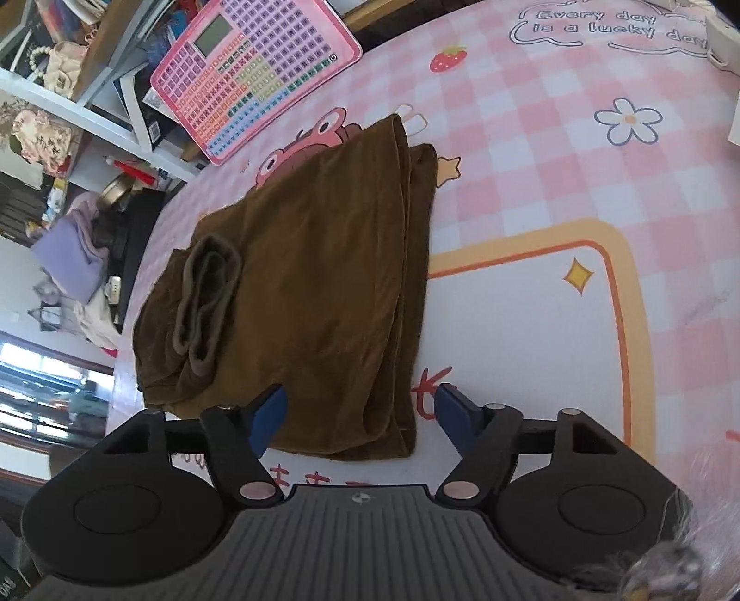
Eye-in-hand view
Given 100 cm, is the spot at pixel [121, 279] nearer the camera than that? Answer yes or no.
yes

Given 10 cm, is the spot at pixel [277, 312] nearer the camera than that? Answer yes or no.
no

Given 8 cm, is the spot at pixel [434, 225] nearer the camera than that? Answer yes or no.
no

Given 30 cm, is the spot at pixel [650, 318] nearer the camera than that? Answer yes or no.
yes

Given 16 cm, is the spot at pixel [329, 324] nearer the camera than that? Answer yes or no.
no

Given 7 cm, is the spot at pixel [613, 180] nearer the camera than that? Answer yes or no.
no

